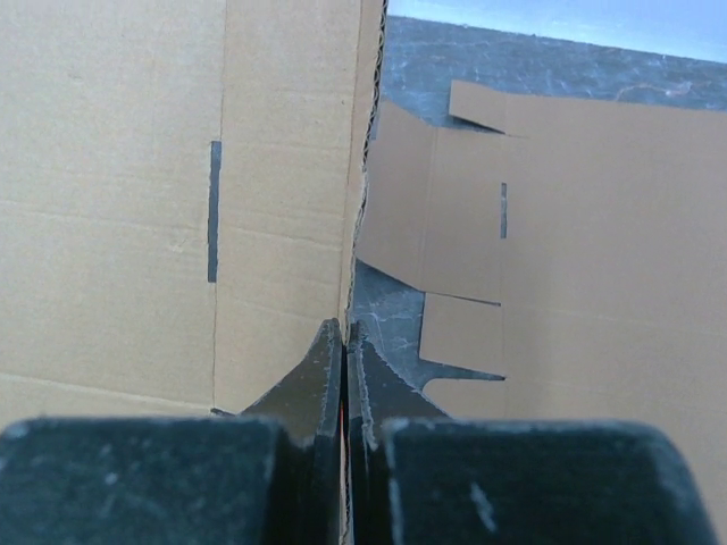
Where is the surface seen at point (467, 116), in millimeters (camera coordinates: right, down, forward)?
(98, -147, 465)

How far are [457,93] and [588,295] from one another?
23.0 centimetres

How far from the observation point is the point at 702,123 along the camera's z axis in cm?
47.0

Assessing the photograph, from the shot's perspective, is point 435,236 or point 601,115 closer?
point 435,236

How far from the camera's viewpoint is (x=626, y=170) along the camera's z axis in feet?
1.443

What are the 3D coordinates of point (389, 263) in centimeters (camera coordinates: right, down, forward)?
(2.0, -0.7, 38.9)

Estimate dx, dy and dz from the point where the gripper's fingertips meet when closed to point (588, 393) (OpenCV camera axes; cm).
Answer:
(15.8, 6.4, 18.5)

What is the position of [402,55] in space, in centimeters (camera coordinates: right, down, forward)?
(4.2, -23.2, 52.5)

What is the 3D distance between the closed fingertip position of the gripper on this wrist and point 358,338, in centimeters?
2.6

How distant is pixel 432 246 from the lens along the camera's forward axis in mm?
396

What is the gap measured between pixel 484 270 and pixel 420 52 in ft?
0.904

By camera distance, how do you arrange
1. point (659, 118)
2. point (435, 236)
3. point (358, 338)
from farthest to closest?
point (659, 118) → point (435, 236) → point (358, 338)

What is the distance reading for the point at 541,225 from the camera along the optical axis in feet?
1.342

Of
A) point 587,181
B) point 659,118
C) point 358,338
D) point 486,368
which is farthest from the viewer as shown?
point 659,118

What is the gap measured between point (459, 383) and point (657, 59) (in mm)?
434

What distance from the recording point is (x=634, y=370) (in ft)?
1.126

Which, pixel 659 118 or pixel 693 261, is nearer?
pixel 693 261

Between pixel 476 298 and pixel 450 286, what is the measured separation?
2.1 centimetres

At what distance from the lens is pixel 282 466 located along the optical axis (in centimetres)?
3.8

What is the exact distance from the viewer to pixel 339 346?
118 millimetres

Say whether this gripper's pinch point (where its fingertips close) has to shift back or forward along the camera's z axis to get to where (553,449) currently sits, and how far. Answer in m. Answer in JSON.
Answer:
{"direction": "back", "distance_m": 0.117}

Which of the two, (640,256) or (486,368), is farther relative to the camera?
(640,256)

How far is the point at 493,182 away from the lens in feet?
1.419

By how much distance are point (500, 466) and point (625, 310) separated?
385mm

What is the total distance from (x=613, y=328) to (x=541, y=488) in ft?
1.219

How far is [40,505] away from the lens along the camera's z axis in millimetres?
29

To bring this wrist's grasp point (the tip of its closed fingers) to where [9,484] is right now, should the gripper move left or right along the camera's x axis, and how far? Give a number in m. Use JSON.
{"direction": "left", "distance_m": 0.017}
